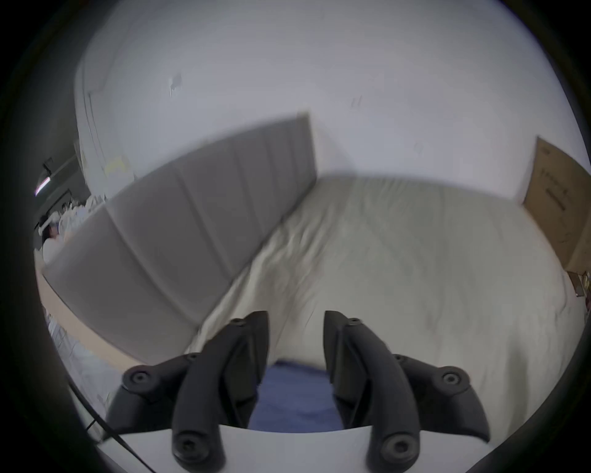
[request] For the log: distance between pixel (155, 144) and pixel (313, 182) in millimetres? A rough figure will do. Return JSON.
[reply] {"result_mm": 1946}
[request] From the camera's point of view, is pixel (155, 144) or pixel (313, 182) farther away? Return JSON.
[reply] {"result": "pixel (155, 144)"}
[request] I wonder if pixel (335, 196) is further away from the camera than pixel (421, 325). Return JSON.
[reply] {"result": true}
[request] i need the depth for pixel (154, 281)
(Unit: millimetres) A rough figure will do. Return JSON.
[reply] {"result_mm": 252}
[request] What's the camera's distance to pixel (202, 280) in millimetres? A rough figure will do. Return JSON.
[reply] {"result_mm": 359}
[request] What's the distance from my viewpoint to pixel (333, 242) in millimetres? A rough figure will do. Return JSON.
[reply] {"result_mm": 533}
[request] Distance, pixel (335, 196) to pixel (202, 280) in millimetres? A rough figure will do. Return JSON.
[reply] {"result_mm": 653}
